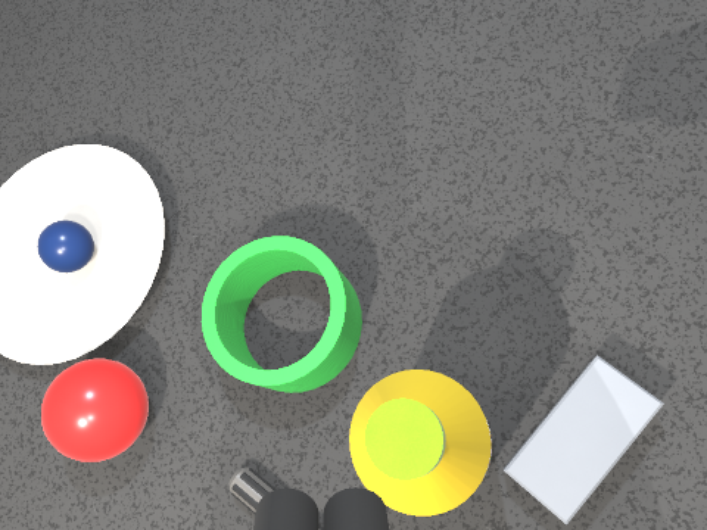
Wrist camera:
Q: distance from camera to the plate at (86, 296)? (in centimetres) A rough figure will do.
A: 45 cm, roughly.
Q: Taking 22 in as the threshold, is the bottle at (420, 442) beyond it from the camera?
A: Nope.
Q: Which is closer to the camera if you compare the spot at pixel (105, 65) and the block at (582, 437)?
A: The block at (582, 437) is nearer.
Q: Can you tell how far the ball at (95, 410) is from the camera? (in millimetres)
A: Approximately 362 mm.
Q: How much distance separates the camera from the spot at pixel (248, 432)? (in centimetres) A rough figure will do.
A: It's about 40 cm away.
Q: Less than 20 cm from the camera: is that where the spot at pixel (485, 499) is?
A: Nope.
